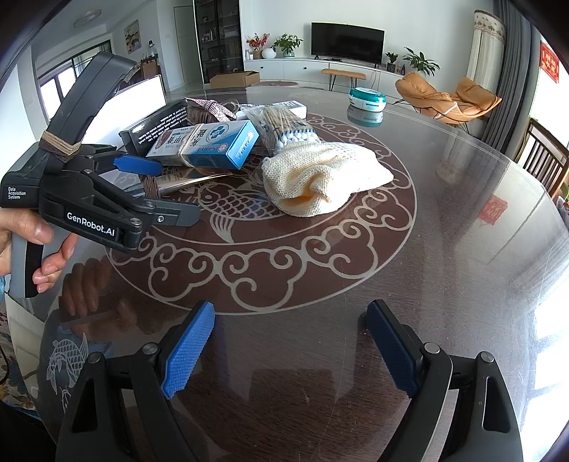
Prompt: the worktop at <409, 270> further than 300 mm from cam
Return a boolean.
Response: False

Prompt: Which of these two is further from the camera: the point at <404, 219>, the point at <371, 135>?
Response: The point at <371, 135>.

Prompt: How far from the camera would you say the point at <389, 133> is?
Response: 264 mm.

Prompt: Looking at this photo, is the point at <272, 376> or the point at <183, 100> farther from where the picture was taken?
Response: The point at <183, 100>.

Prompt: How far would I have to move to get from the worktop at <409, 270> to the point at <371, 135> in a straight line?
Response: 205 mm.

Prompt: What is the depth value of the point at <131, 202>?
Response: 98 mm.

